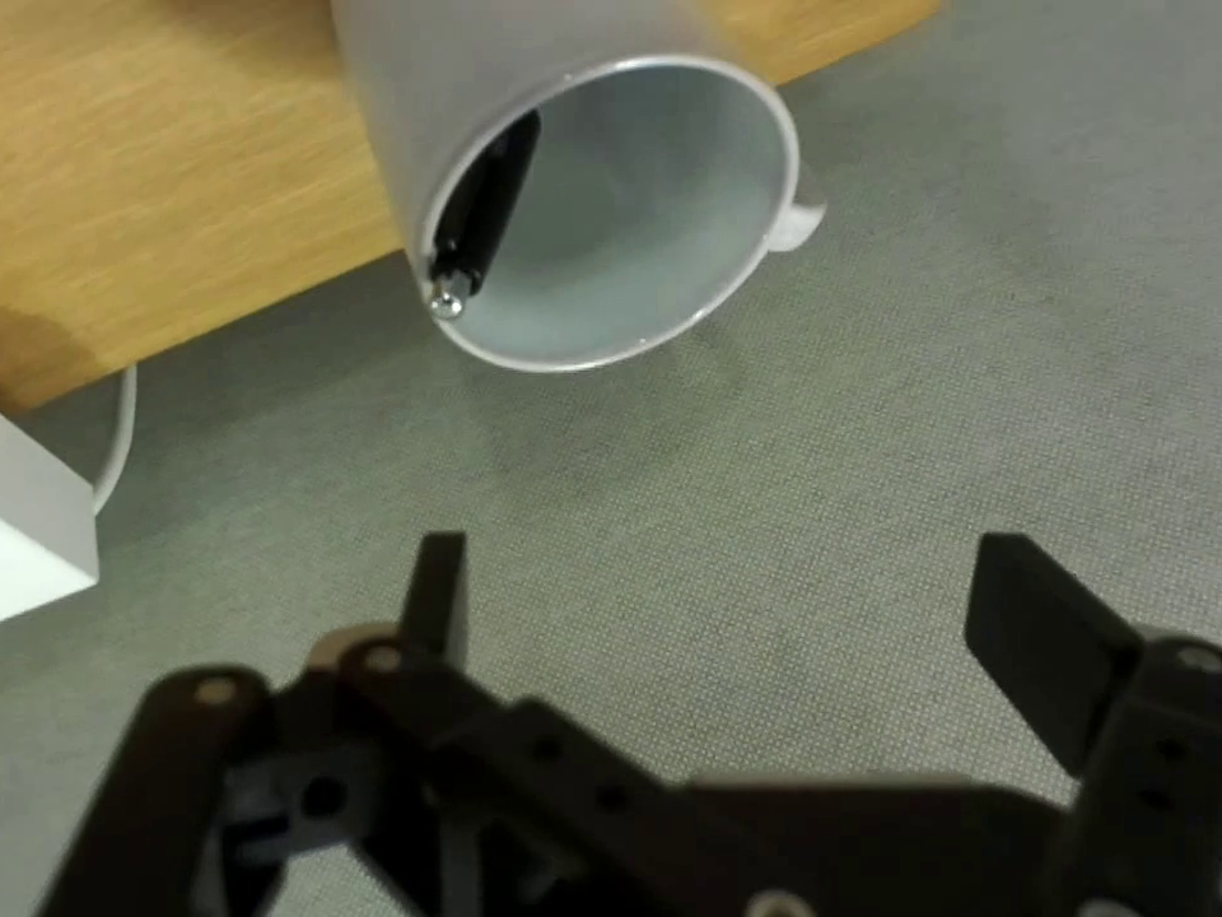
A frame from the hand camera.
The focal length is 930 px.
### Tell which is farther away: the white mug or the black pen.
the white mug

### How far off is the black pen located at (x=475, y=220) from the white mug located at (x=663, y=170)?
0.069 meters

